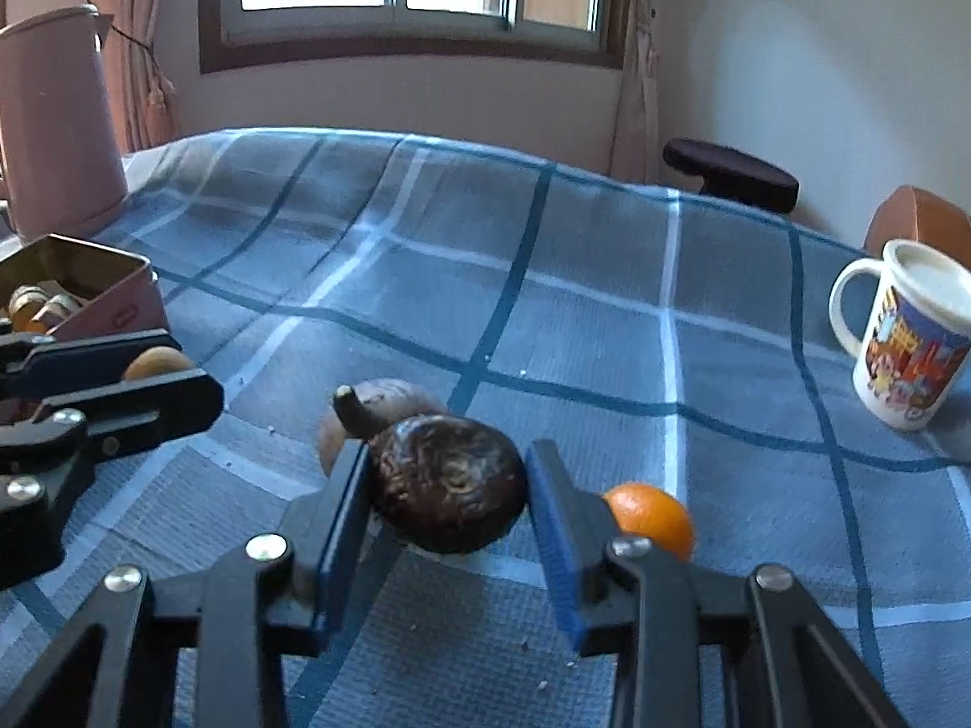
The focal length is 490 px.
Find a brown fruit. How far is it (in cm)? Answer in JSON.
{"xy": [363, 410], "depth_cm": 15.3}
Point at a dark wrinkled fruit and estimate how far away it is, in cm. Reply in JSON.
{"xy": [448, 483], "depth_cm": 10.7}
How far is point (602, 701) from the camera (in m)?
0.113
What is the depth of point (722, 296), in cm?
30.5
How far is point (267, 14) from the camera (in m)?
1.051
